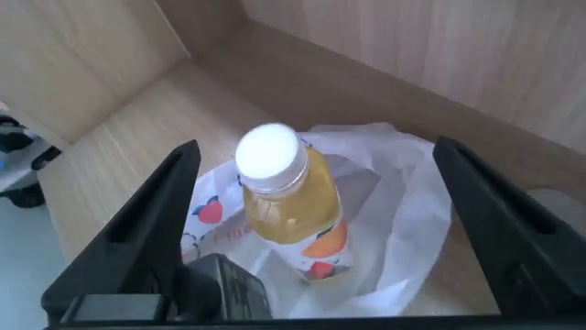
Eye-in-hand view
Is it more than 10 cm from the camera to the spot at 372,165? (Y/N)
Y.
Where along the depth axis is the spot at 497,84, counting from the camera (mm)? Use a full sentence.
From the lens, the spot at 497,84 is about 301 mm away.
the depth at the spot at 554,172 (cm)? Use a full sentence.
From where the picture was taken, the spot at 554,172 is about 29 cm away.
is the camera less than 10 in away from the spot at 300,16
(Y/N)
N.
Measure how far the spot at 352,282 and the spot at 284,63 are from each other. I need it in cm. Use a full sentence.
Measured point to point, the spot at 352,282 and the spot at 284,63 are 35 cm apart.
